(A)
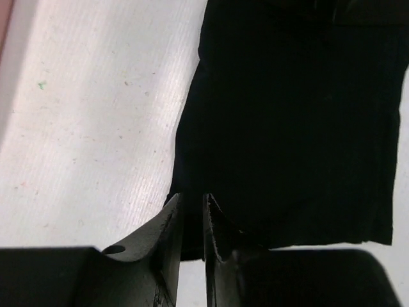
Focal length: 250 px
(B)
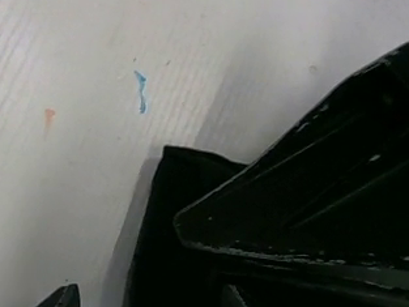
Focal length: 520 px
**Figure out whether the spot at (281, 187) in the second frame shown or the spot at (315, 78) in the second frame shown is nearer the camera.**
spot at (281, 187) in the second frame shown

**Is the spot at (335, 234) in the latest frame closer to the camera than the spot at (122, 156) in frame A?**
Yes

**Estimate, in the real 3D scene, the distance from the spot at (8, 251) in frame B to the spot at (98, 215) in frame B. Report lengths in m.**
0.034

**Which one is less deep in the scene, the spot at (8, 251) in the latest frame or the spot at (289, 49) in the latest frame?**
spot at (8, 251) in the latest frame

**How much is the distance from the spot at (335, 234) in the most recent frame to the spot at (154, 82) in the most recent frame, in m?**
0.092

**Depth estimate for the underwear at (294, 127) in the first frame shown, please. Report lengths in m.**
0.202

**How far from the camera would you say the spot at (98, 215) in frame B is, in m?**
0.180

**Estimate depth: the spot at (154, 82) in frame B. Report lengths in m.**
0.199

